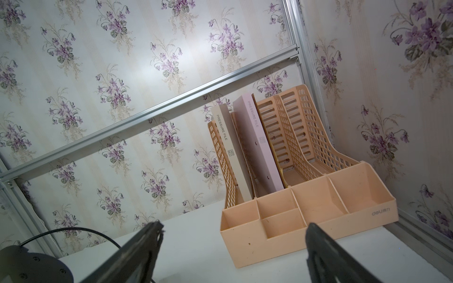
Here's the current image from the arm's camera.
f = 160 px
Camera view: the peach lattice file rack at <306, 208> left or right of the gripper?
Right
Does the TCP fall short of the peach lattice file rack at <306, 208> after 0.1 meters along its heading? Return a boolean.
True
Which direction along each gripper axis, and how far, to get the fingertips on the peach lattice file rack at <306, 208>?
Right: 0.172 meters, down: 0.195 meters and forward: 0.192 meters
